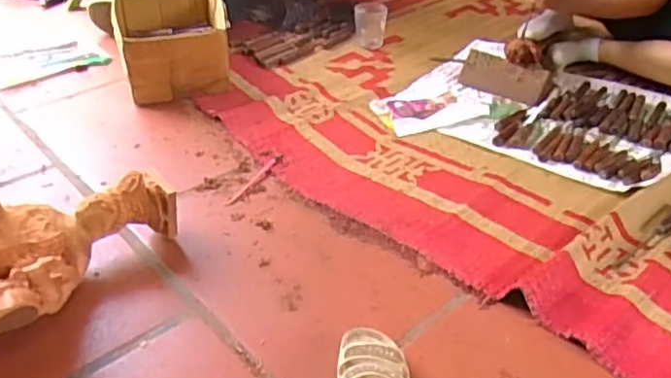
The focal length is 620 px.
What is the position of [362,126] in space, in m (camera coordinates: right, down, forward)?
(0.059, -0.134, 1.333)

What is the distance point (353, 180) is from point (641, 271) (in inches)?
20.56

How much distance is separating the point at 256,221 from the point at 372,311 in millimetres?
286

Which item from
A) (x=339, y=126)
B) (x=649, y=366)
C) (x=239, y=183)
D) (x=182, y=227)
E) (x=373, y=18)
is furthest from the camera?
(x=373, y=18)

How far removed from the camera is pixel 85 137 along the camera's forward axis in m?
1.298

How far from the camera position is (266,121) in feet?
4.394

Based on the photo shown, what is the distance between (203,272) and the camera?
0.992 m

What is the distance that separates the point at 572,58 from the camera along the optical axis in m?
1.483

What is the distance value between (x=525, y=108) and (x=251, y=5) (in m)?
0.886

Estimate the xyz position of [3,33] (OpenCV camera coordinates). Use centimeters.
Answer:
(-85.8, -40.3, 165.5)

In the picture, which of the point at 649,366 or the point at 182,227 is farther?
the point at 182,227

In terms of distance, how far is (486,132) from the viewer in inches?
50.96

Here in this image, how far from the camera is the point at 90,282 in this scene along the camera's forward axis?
3.151ft

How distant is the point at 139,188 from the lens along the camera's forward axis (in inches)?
38.80

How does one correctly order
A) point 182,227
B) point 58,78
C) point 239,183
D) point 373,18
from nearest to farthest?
point 182,227 < point 239,183 < point 58,78 < point 373,18

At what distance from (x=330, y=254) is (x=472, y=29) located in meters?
1.022

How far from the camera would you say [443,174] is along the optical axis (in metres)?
1.191

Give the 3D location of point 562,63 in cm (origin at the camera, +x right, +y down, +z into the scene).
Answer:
(55.0, -30.3, 147.4)

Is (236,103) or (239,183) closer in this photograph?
(239,183)

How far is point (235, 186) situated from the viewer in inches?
45.94

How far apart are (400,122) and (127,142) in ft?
1.859

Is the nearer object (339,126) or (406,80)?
(339,126)

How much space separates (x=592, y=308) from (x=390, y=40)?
1.036 meters
